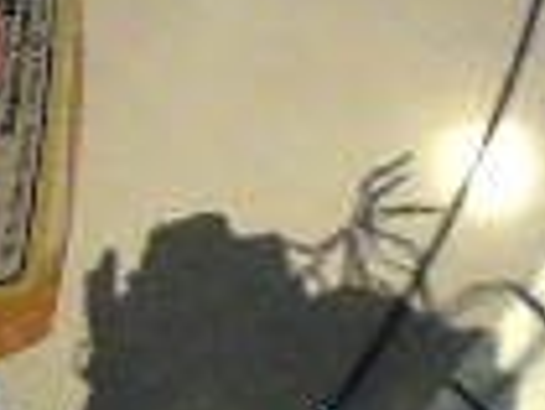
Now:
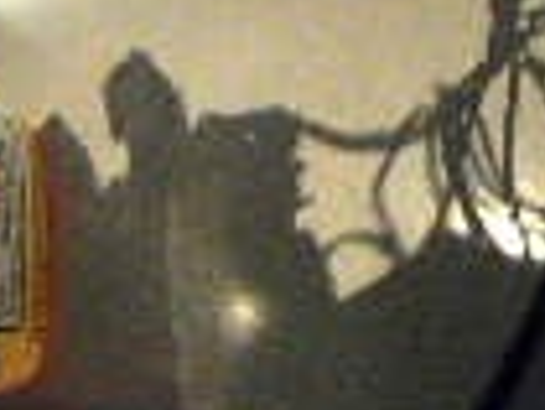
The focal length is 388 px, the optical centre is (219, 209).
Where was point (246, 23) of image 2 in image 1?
[337, 121]
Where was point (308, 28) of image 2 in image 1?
[365, 130]
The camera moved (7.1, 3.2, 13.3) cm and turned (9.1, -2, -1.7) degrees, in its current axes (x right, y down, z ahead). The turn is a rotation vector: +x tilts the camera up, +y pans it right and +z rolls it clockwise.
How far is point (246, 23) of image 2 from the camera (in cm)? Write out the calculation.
Same point in image 1: (337, 121)
Lens distortion: too large to triangulate
Estimated depth ≈ 9.0 cm
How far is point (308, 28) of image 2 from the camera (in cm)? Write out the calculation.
Same point in image 1: (365, 130)
Lens distortion: too large to triangulate
Estimated depth ≈ 8.1 cm
